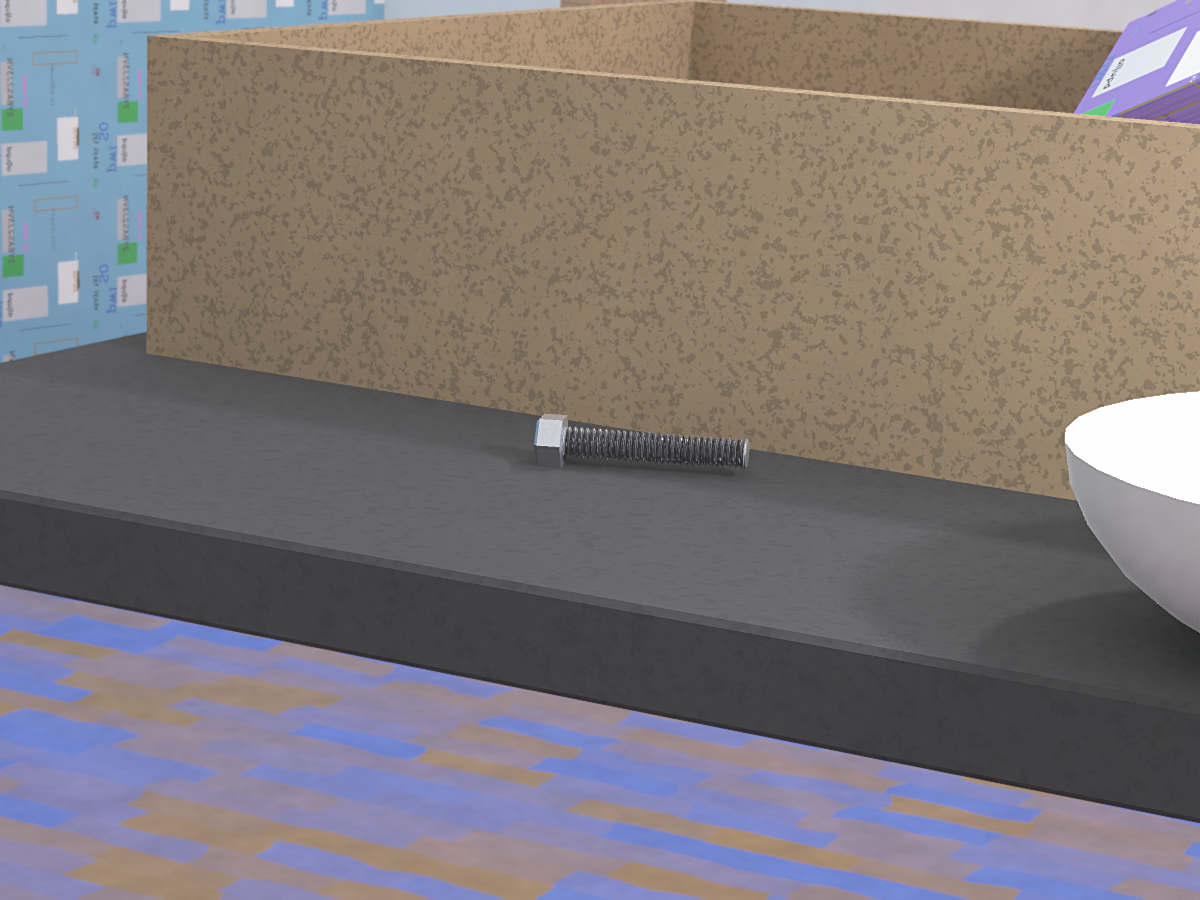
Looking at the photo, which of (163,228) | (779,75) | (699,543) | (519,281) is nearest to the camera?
(699,543)

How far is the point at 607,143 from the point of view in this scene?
1.006m

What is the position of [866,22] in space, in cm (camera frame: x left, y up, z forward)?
(-12.4, 19.8, 137.6)

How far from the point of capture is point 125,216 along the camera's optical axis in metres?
4.646

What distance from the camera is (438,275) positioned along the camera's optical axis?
1.052 meters

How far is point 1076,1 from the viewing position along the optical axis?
4.096 metres

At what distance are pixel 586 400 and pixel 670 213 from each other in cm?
7.5

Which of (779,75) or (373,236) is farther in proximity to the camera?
(779,75)

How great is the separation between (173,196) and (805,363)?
0.886ft

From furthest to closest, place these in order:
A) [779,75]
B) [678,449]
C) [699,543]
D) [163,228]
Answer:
[779,75], [163,228], [678,449], [699,543]

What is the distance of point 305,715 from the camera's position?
10.589ft

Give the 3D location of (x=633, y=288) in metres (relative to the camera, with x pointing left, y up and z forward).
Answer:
(-0.011, 0.055, 1.010)

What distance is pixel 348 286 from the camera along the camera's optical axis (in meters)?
1.073

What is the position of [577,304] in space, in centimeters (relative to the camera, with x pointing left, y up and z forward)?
(0.8, 5.0, 102.3)

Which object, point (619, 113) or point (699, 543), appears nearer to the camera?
point (699, 543)

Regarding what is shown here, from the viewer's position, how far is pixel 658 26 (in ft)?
4.582

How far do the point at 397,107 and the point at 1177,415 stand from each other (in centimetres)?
33.9

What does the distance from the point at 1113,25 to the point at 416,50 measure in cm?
296.5

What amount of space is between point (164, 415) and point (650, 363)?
16.7 cm

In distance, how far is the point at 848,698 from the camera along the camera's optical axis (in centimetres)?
76.7

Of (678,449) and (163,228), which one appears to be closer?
(678,449)

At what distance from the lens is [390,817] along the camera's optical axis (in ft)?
9.553

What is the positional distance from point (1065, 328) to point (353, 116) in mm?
280
